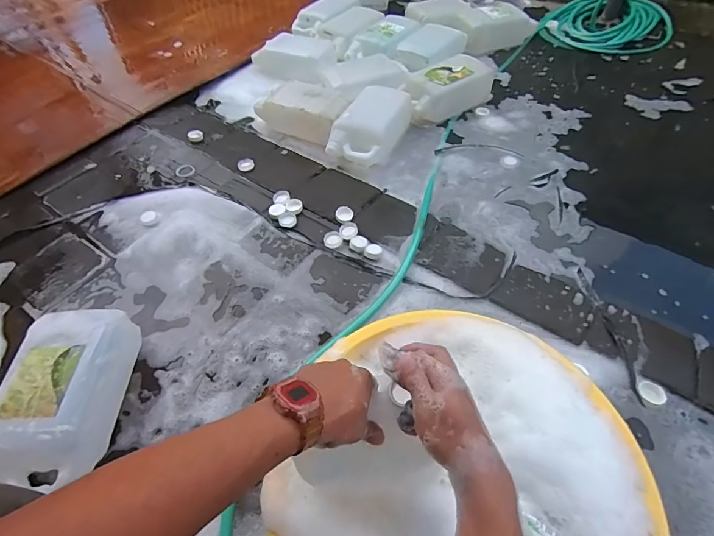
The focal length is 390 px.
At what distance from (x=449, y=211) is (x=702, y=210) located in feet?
3.02

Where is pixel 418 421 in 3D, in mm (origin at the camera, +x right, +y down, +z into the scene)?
(59, 147, 373)

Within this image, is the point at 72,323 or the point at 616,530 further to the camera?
the point at 72,323

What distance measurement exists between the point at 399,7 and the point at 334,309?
6.685ft

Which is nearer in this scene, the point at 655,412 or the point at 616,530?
the point at 616,530

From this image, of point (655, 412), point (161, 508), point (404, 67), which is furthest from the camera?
point (404, 67)

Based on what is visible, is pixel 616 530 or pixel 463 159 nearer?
pixel 616 530

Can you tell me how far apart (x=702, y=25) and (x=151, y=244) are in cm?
249.8

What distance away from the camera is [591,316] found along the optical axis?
0.85 meters

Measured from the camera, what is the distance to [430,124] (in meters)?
1.34

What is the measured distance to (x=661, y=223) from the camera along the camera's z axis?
141.6 cm

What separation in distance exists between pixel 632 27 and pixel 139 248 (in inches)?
85.97

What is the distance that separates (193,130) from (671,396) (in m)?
1.50

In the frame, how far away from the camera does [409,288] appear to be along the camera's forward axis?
90.2cm

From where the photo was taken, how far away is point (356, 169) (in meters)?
1.21

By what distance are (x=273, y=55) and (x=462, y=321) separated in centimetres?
142.2

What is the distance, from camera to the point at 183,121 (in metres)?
1.41

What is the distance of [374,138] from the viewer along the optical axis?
1162 mm

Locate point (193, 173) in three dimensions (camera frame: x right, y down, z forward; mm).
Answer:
(-509, -295, 1208)

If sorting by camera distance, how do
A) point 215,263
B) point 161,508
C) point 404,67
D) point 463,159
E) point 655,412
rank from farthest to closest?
point 404,67, point 463,159, point 215,263, point 655,412, point 161,508

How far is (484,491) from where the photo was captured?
0.33 m

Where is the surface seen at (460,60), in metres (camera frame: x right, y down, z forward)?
(0.376, -0.756, 1.414)

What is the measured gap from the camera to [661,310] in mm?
867
